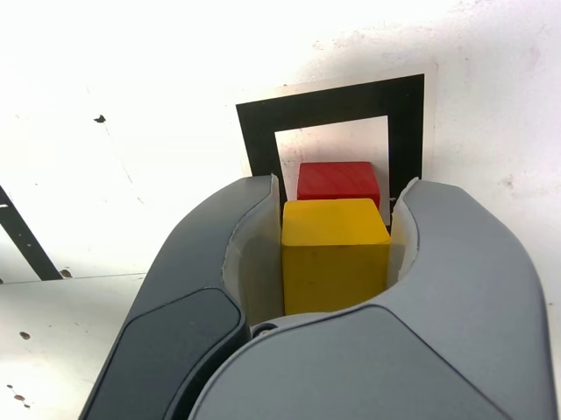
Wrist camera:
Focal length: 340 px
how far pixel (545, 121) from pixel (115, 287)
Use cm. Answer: 30.1
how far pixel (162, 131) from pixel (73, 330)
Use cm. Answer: 21.6
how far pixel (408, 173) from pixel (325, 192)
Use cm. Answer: 6.3
